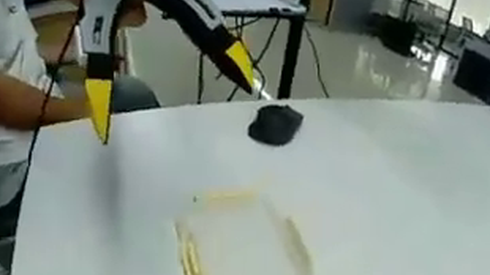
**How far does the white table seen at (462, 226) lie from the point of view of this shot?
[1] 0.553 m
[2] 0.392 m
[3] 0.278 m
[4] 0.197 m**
2

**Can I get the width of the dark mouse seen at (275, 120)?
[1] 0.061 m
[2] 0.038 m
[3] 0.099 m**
1

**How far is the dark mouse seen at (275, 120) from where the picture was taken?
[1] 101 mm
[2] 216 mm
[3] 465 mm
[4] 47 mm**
3

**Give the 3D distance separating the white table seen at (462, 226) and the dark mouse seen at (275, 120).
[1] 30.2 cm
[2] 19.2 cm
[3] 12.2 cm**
1

